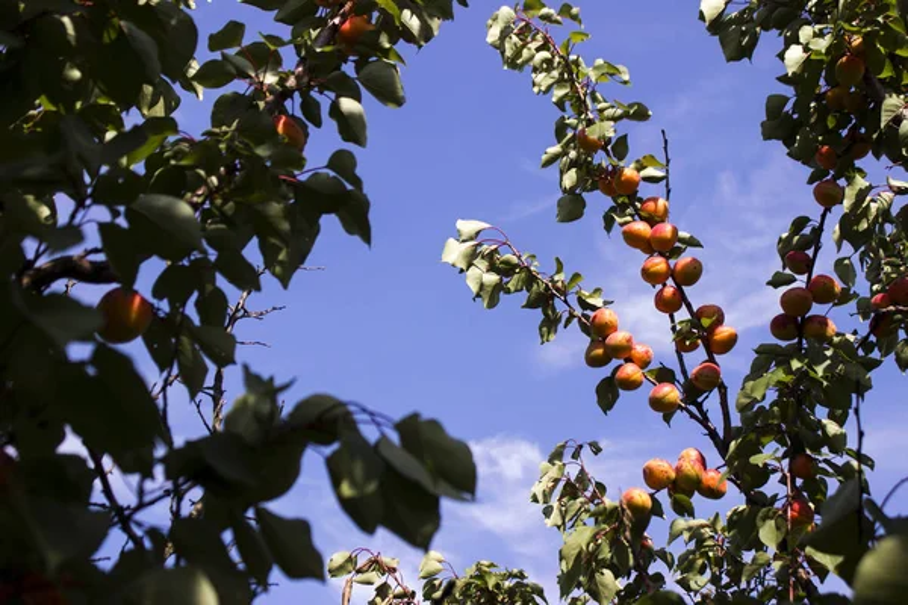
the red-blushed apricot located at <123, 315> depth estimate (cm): 104.6
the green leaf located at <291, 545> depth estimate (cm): 93.4
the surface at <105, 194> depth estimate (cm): 100.7
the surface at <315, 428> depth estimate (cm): 92.9
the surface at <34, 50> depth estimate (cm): 116.3
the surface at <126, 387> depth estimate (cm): 91.1
